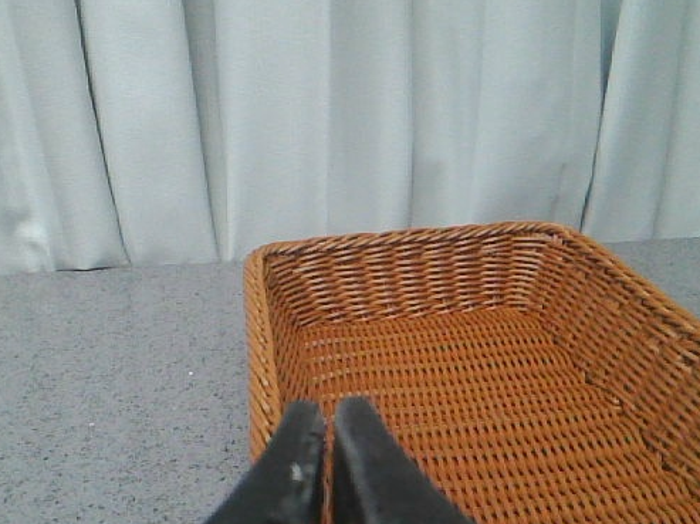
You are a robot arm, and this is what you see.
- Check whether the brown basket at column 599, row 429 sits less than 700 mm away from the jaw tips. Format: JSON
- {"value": true}
